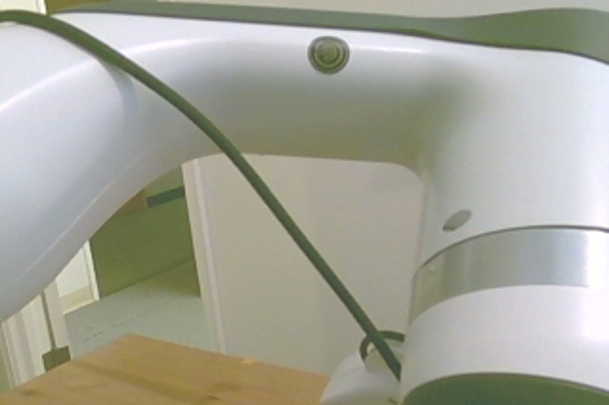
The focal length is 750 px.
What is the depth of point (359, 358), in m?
0.382
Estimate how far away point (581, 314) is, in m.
0.200
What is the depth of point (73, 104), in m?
0.241
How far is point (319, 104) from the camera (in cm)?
27.5
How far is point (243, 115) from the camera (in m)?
0.282
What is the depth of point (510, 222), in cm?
22.3
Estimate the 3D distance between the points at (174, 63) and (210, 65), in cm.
1.3
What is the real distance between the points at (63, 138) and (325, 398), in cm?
21.1
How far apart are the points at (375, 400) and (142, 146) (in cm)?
17.0
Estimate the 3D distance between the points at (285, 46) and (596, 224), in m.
0.119
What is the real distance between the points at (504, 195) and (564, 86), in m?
0.044
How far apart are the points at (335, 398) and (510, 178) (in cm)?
18.0
